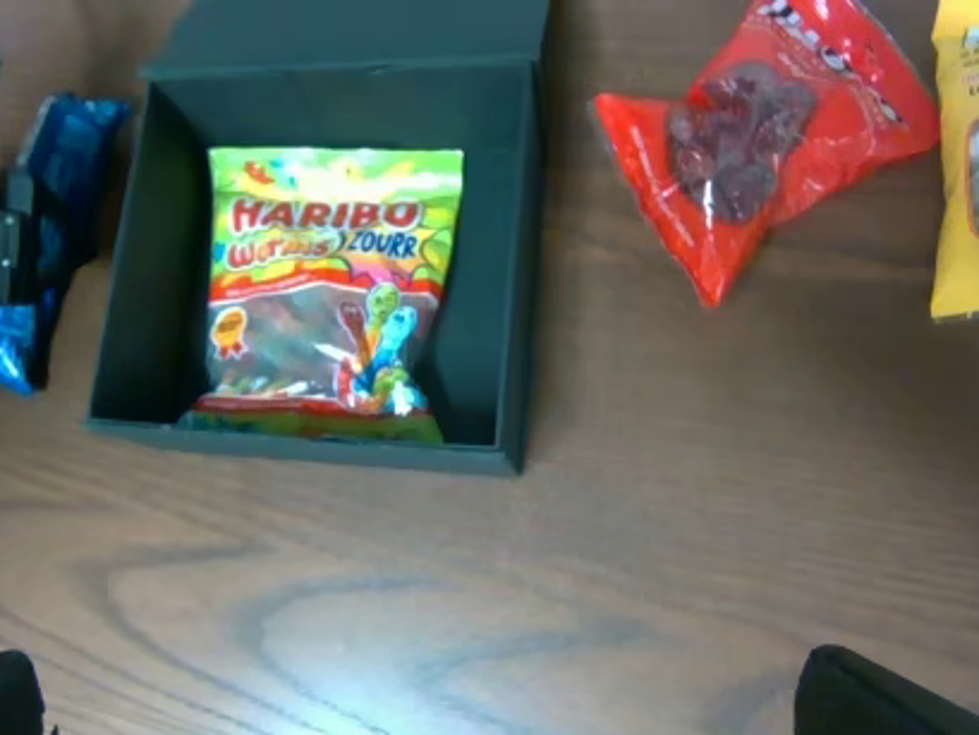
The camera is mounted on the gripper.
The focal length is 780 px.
If the camera swivels sideways, in which direction, right or left, does the red packet seen at (805, 108) get centred before it is lost?
Right.
To get the blue packet seen at (1, 338) out of the picture by the longest sideways route, do I slide it right or left?
Right.
Poking the red packet seen at (805, 108) so it moves toward the image's vertical centre line: right or left side?
Right.
To bring the blue packet seen at (1, 338) to the middle of the view, should the viewport pan left or right?
Left.
